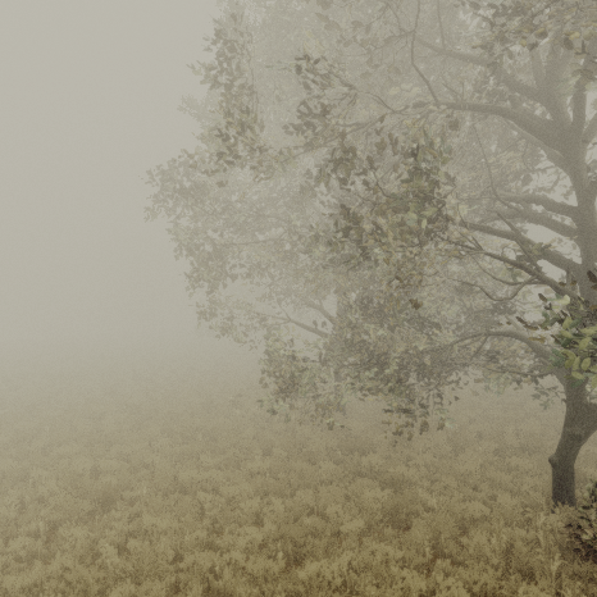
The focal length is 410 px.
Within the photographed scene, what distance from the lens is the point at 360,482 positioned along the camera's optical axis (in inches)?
394

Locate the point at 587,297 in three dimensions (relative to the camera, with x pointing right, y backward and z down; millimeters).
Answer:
(5807, -8811, 28)

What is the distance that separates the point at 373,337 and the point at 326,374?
2.21 metres

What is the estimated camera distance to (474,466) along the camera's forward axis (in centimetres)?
1089

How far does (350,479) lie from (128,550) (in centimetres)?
553

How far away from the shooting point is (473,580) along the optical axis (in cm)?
646

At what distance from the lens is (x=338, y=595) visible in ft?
20.0

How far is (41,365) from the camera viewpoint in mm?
27793

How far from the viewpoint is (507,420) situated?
50.7 feet

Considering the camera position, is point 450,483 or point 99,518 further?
point 450,483

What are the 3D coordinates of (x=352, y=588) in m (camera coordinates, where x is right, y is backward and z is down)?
(0.88, -6.55, 4.79)

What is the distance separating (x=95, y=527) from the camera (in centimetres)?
780

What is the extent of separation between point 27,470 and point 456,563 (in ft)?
34.7

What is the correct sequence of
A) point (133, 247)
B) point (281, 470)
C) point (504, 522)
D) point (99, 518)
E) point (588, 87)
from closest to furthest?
1. point (588, 87)
2. point (504, 522)
3. point (99, 518)
4. point (281, 470)
5. point (133, 247)

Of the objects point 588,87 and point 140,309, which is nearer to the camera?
point 588,87

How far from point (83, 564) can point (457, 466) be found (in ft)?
30.3

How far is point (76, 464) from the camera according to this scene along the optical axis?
10487 millimetres

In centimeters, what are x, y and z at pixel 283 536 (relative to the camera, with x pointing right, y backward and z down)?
(-30, -752, 453)

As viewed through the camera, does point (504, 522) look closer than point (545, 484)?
Yes

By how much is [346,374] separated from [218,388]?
10.5 metres

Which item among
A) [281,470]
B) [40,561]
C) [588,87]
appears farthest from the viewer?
[281,470]

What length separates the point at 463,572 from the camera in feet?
22.6
